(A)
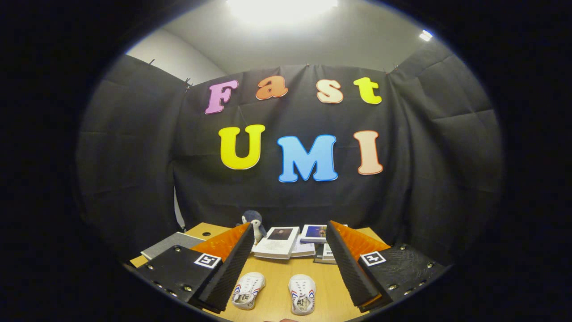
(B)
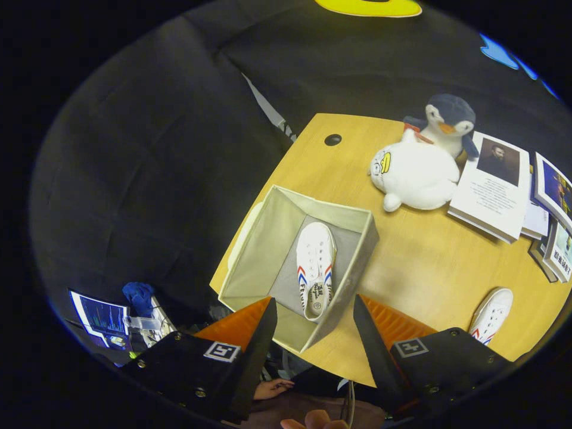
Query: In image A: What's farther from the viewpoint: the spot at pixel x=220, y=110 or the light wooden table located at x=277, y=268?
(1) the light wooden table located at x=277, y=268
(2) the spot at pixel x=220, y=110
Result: 2
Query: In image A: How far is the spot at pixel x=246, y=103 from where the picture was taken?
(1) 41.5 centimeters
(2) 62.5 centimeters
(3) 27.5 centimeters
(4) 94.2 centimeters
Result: 4
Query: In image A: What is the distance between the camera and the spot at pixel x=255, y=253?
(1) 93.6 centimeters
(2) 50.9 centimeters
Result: 2
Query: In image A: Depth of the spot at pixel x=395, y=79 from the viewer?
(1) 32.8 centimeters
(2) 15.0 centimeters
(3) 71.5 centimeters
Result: 3
